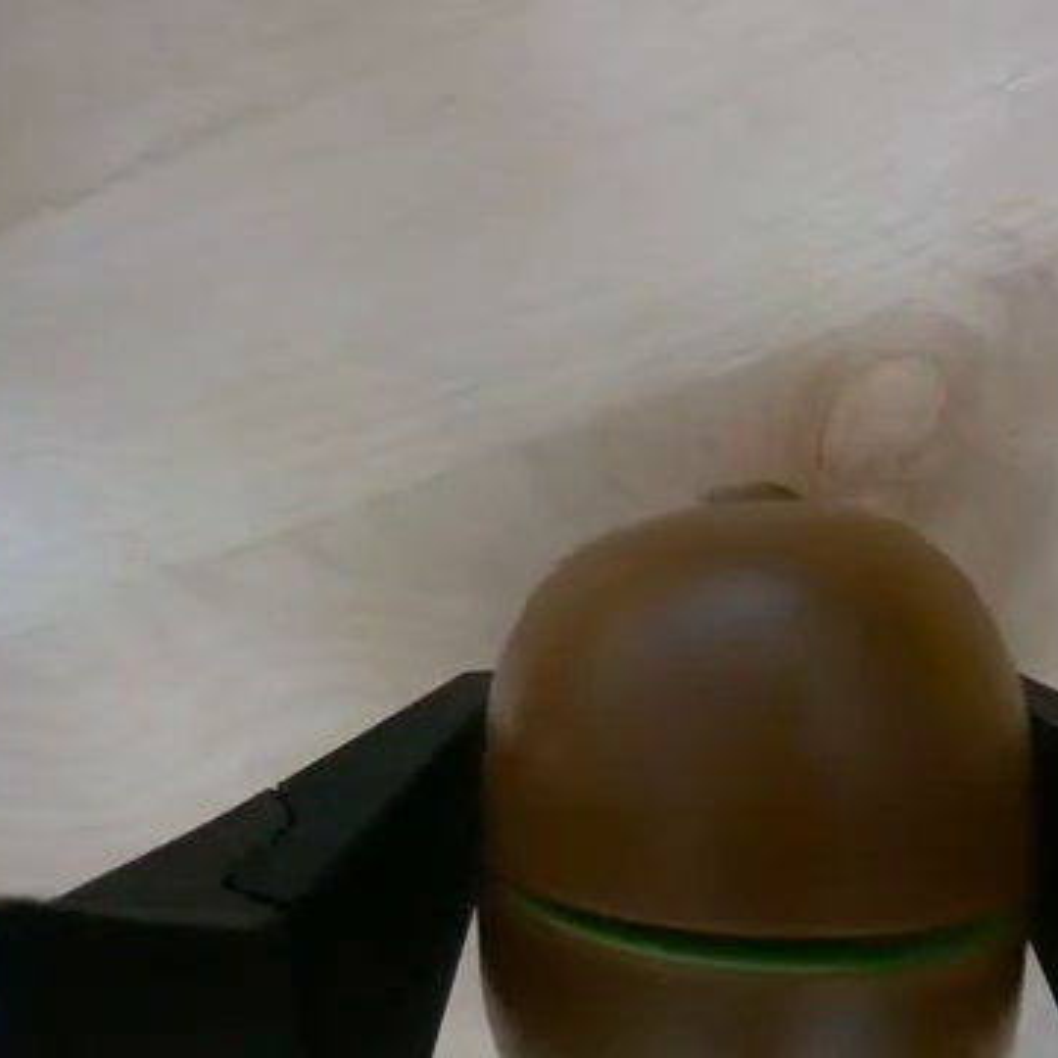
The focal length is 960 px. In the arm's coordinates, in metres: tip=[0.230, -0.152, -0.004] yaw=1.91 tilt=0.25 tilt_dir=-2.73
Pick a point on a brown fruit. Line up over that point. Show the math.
Brown fruit: pixel (756, 771)
Spot straight below the gripper: (717, 705)
Offset right in the picture ≈ 0.001 m
Offset up in the picture ≈ 0.005 m (measured in the arm's xy plane; from this camera angle, the point appears below the landing spot)
Picture right, in the arm's axes = (cos(yaw), sin(yaw)) = (cos(1.91), sin(1.91)) = (-0.333, 0.943)
Picture up, in the arm's axes = (-sin(yaw), cos(yaw)) = (-0.943, -0.333)
Move = offset right × picture right + offset up × picture up = 0.001 × (-0.333, 0.943) + 0.005 × (-0.943, -0.333) = (-0.005, -0.001) m
Target = tip + move = (0.230, -0.152) + (-0.005, -0.001) = (0.225, -0.153) m
Distance to move = √((-0.005)² + (-0.001)²) = 0.005 m
Already lined up (within 0.02 m)? 0.005 < 0.02, so yes
